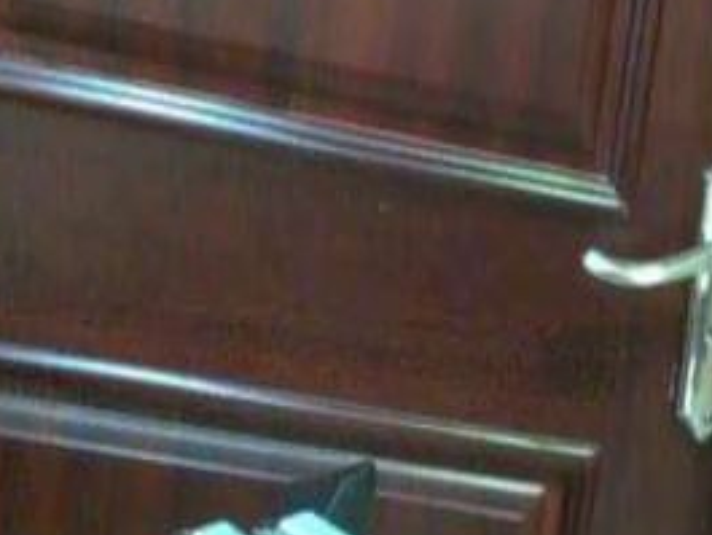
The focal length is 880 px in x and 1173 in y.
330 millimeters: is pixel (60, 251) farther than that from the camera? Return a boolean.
true

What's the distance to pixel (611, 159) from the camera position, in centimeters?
51.9 centimeters

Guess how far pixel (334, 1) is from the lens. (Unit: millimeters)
528 millimeters

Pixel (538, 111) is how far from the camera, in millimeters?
521 millimeters

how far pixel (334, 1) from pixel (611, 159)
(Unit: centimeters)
18.2 centimeters

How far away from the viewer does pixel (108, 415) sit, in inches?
22.8 inches

